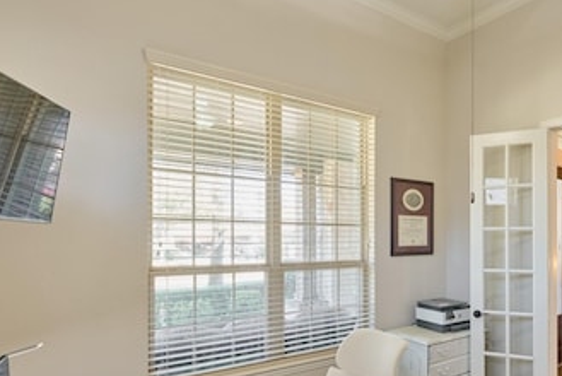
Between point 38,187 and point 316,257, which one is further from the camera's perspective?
point 316,257

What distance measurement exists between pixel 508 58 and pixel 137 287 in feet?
10.7

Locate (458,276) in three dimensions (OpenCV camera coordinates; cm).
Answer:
(167, 82, 338)

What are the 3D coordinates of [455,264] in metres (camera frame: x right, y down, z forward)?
(1.65, 0.72, 3.42)

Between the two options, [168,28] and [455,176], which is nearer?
[168,28]

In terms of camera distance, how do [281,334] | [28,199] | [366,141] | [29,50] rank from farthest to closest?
1. [366,141]
2. [281,334]
3. [29,50]
4. [28,199]

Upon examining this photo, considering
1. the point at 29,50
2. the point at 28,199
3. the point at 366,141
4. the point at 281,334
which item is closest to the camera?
the point at 28,199

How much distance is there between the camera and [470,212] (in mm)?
3107

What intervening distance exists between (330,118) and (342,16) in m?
0.82

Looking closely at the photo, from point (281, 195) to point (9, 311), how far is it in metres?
1.58

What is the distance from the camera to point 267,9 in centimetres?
298

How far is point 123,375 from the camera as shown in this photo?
90.3 inches

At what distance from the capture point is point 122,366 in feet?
7.54

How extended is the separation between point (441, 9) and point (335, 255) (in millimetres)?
2306

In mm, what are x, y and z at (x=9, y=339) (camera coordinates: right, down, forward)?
(-1254, 748, 2107)

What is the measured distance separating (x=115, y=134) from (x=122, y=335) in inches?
43.6

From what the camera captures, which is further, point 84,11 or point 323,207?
point 323,207

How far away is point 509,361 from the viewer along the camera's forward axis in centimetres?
268

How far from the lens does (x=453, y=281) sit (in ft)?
11.2

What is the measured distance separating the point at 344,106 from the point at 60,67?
1775mm

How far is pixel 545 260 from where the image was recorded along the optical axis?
8.41 feet

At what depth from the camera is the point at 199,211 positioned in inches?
103

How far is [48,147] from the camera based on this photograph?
72.5 inches
